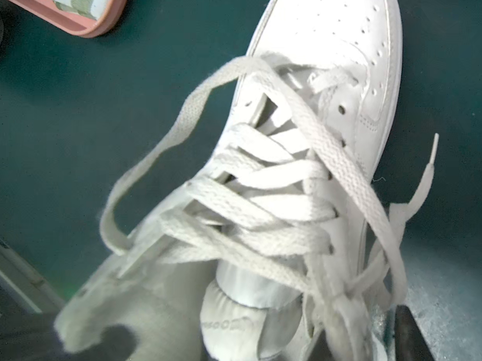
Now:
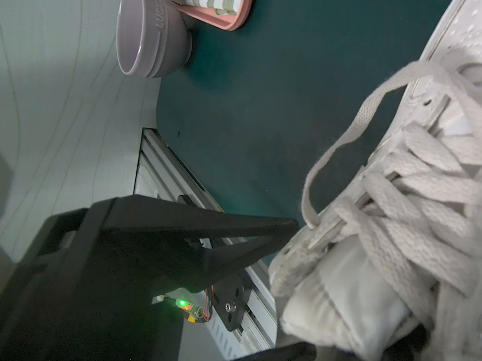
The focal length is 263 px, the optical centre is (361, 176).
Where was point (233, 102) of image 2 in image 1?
[81, 131]
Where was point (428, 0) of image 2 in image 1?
hidden
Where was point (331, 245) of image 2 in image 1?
moved
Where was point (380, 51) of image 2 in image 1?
hidden
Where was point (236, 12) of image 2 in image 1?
[95, 17]
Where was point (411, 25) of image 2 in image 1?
hidden
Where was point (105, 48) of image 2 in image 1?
out of view
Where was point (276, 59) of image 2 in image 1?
[157, 89]
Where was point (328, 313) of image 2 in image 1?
moved
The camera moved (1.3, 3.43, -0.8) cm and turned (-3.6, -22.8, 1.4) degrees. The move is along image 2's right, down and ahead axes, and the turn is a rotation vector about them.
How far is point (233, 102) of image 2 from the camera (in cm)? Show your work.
Match in image 1: (81, 131)
Lens distortion: small, but non-square pixels can throw off triangulation
Depth by eye ≈ 32.4 cm
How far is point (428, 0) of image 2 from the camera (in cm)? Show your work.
Match in image 1: hidden, so can't triangulate
Depth by eye ≈ 18.2 cm
